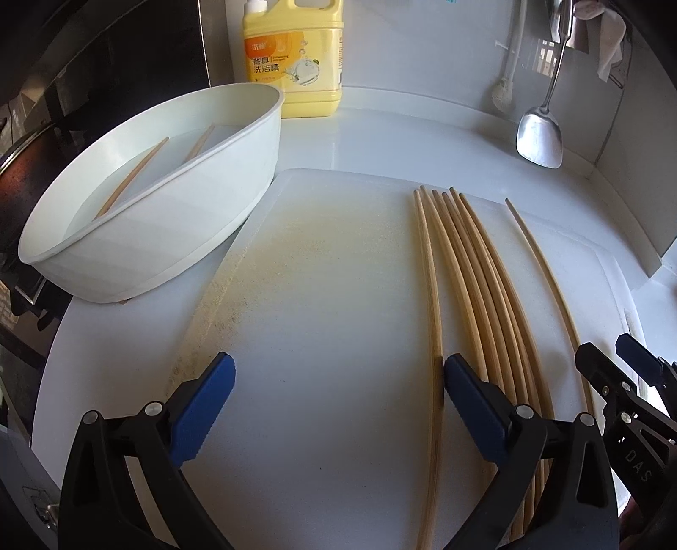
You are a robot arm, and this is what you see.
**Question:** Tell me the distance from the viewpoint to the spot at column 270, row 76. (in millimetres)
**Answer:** 266mm

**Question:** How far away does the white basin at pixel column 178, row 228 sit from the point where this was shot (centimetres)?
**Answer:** 12.2cm

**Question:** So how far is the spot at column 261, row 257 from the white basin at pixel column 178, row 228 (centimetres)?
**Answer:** 5.5cm

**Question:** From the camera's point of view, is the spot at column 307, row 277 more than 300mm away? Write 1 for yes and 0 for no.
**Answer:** 0

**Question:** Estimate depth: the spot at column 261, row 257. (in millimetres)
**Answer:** 155mm

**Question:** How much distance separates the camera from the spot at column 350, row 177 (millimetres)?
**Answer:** 210mm

